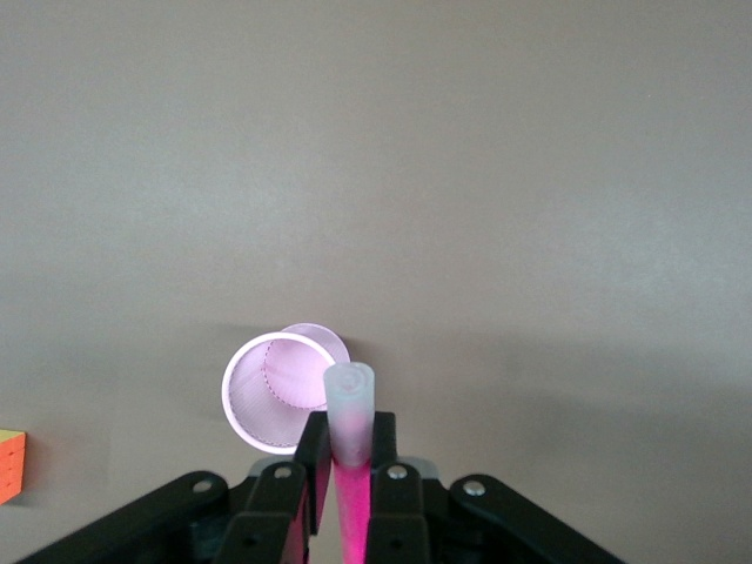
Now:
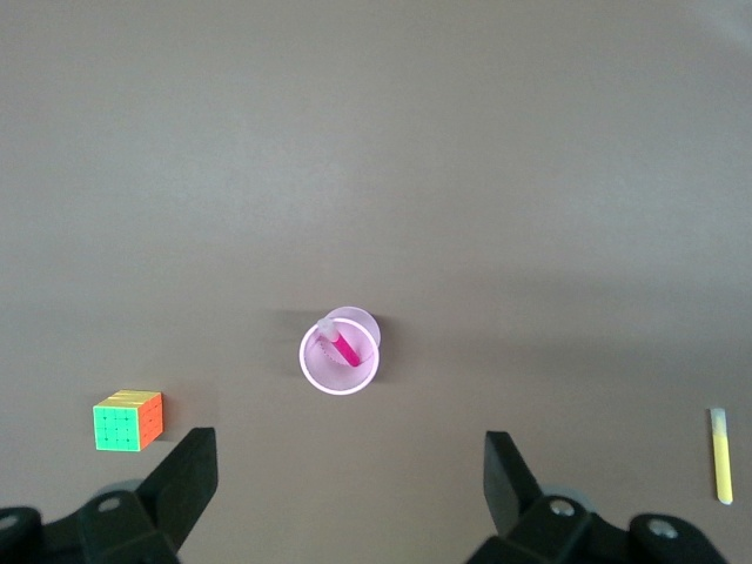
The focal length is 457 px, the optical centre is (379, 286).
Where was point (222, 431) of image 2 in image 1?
[111, 493]
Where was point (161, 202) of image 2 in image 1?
[53, 161]
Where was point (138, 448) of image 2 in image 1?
out of view
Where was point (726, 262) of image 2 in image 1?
out of view
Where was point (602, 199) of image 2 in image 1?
[659, 195]
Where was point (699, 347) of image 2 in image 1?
out of view
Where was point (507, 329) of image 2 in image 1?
[524, 368]
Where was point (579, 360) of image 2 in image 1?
[622, 416]
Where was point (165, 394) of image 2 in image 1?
[31, 435]
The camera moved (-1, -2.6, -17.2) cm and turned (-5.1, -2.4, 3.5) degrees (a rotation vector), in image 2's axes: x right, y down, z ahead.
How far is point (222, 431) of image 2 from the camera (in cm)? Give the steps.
Same point in image 1: (111, 493)
Lens distortion: small
With the camera's turn undone = (111, 493) rotated by (5.1, 2.4, -3.5) degrees = (156, 456)
Parallax in x = 156 - 222 = -66 px
Pixels from centre = 156 - 379 = -223 px
Depth = (focal length · move right - pixels from centre · move ahead) / parallax = (457 · (-1) - (-223) · (-17.2)) / (-66) = (-457 - 3835.6) / (-66) = -4292.6 / (-66) = 65.0 cm
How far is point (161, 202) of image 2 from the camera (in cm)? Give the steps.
Same point in image 1: (53, 161)
Lens distortion: small
With the camera's turn undone = (53, 161) rotated by (5.1, 2.4, -3.5) degrees = (65, 140)
Parallax in x = 65 - 161 = -96 px
Pixels from centre = 65 - 379 = -314 px
Depth = (focal length · move right - pixels from centre · move ahead) / parallax = (457 · (-1) - (-314) · (-17.2)) / (-96) = (-457 - 5400.8) / (-96) = -5857.8 / (-96) = 61.0 cm
